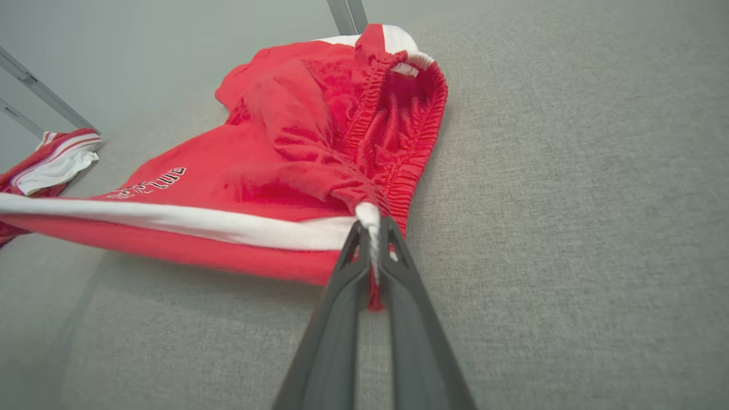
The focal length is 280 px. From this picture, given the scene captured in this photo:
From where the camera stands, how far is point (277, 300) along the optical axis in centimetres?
17.0

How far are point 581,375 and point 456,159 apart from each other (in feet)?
0.409

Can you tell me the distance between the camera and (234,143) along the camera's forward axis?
9.69 inches

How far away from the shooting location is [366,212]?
102 millimetres

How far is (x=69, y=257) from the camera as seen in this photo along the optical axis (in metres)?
0.277

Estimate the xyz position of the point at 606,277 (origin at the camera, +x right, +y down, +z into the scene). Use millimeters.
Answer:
(108, 32, 122)

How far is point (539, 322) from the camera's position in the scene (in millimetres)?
123

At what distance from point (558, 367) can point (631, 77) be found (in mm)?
190

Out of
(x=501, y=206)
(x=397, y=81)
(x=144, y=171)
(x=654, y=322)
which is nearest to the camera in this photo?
(x=654, y=322)

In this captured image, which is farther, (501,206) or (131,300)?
(131,300)

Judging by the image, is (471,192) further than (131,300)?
No

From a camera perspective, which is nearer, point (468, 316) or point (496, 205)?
point (468, 316)

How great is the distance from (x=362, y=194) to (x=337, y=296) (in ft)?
0.162

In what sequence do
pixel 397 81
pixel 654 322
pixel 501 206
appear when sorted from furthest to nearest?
pixel 397 81, pixel 501 206, pixel 654 322

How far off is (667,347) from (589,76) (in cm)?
17.1

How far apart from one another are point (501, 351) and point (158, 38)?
973mm

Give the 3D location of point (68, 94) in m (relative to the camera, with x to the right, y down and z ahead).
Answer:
(-0.964, -0.359, 0.861)

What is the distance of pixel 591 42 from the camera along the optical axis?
0.210 metres

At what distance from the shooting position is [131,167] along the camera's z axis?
344 mm

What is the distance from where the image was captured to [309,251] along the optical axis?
0.377 ft

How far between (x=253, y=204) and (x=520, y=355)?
0.141 m

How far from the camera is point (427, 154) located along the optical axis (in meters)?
0.180

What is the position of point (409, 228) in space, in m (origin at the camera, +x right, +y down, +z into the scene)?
(0.027, 0.014, 0.166)
